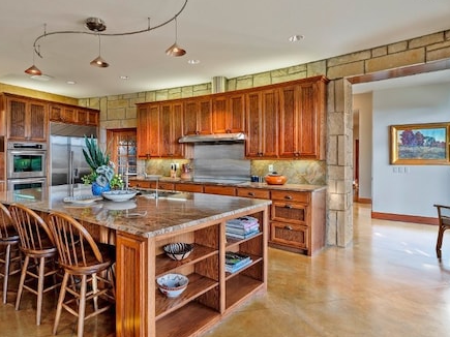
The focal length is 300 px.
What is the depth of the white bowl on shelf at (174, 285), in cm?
218.8
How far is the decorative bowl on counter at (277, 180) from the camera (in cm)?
447.3
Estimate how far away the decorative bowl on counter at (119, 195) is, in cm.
274.6
